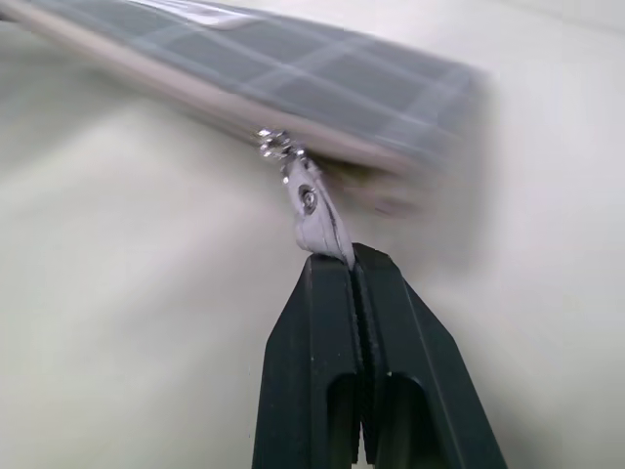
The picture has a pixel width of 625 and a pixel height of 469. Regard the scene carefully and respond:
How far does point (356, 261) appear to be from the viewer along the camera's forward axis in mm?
80

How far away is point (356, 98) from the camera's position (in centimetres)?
11.7

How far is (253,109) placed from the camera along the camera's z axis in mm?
102

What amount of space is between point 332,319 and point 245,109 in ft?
0.210

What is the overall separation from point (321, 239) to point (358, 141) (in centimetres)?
3.1

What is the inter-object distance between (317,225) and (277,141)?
0.097ft

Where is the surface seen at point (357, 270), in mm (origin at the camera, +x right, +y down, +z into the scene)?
(10, 7, 76)

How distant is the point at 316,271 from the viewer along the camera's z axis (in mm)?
74

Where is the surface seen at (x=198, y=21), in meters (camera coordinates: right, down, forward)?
(-0.042, -0.082, 0.147)

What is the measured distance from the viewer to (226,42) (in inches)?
5.35

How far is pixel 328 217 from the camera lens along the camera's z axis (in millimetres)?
85

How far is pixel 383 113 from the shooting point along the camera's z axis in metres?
0.113

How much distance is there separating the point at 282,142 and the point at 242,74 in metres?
0.031

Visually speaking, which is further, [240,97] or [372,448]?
[240,97]

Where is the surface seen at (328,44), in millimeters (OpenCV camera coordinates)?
(8, -76, 153)

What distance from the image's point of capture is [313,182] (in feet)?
0.292

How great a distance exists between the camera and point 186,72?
111 millimetres

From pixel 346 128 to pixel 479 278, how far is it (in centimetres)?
5.8
